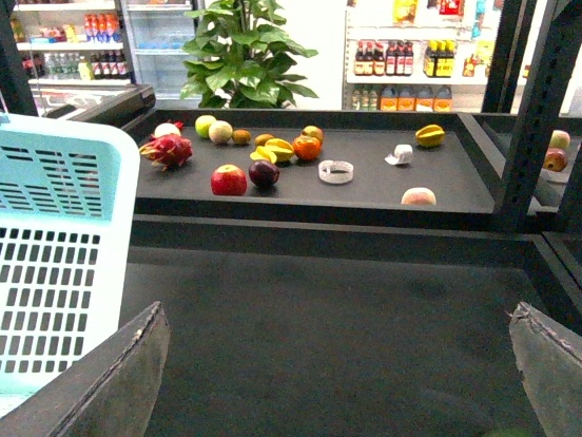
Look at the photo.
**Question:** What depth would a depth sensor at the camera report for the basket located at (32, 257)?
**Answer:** 49.2 cm

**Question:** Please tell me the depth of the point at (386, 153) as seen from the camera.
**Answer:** 133.9 cm

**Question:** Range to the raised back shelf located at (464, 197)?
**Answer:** 107.6 cm

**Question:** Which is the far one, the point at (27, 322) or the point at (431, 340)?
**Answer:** the point at (431, 340)

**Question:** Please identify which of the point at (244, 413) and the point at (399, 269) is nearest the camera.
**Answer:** the point at (244, 413)

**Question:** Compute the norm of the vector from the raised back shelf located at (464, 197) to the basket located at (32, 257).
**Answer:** 95.7 cm

